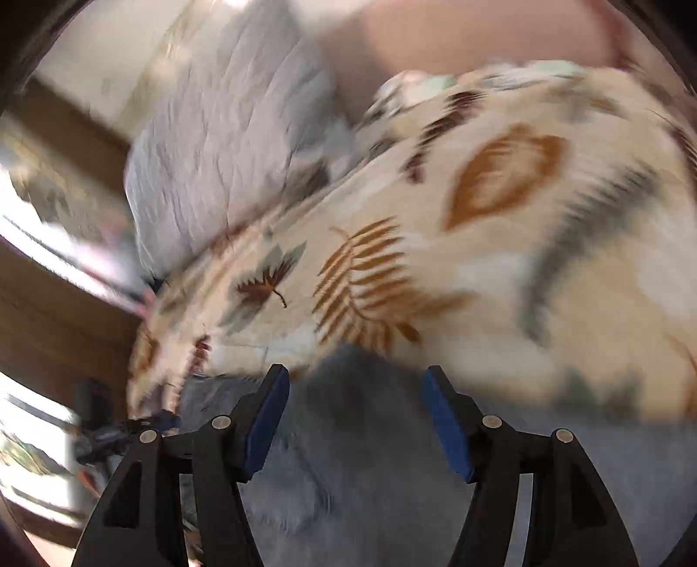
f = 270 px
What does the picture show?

A tilted view past two black and blue gripper fingers of a grey cloth on a beige leaf-patterned cover, with a grey pillow behind.

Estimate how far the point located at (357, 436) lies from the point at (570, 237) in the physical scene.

Straight line: 0.224 meters.

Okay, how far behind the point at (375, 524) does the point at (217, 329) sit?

Something like 0.232 meters.

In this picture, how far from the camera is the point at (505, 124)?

I'd estimate 0.229 meters.

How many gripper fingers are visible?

Two

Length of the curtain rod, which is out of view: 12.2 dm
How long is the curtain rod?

12.2 dm

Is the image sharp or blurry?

Blurry, especially toward the edges

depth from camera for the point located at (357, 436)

Looks like 0.170 meters.

